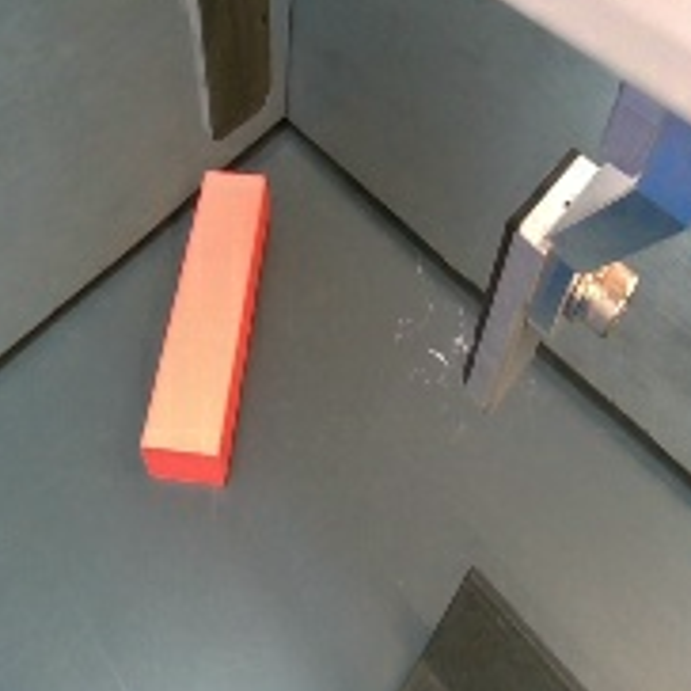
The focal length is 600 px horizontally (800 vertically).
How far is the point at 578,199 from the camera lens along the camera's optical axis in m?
0.107

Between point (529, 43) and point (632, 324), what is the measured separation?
5.20 inches

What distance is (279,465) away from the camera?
314 mm

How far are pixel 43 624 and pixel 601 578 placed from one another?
26.8 cm

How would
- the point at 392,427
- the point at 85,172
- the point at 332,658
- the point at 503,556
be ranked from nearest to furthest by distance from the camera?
the point at 332,658, the point at 503,556, the point at 392,427, the point at 85,172

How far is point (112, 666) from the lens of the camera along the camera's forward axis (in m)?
0.266

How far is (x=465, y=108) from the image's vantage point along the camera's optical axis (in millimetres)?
363

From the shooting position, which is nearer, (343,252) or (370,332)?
(370,332)

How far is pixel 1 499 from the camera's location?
29.8 centimetres

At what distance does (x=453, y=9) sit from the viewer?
36.6cm

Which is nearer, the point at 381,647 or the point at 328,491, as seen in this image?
the point at 381,647

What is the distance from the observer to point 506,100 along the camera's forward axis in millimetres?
352

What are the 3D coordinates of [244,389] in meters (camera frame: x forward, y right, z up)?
(0.334, -0.057, -0.018)

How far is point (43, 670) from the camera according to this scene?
0.864 feet

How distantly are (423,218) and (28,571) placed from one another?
267 mm

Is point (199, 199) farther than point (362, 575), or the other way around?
point (199, 199)

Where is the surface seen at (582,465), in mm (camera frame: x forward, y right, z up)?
(321, 125, -47)

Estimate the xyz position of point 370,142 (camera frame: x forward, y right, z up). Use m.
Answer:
(0.395, 0.016, 0.101)

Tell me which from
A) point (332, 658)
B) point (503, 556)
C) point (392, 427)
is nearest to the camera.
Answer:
point (332, 658)

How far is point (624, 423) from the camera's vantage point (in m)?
0.333

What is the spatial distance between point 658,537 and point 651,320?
83 mm

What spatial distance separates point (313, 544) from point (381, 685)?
58 millimetres

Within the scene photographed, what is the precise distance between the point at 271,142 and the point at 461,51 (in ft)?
0.459
